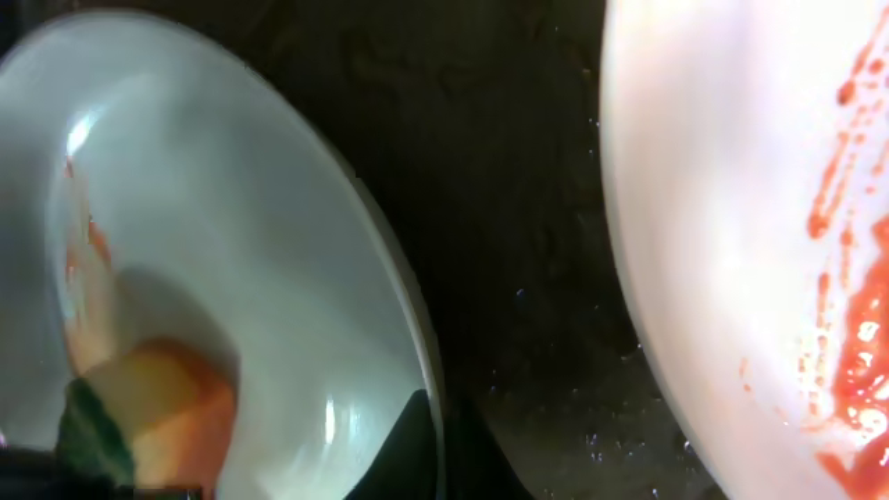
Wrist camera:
**Report the horizontal and vertical correction that brings the gripper in line with the sponge seen at (146, 424). Measure in cm. A rough figure will do.**
left: 8 centimeters; down: 2 centimeters

**is the plate seen at (245, 263) more right than the gripper fingers
(yes/no)**
no

**What advance is still needed to bring the fingertips level with the plate seen at (245, 263)? Measure in cm. A rough figure will do.**
4 centimeters

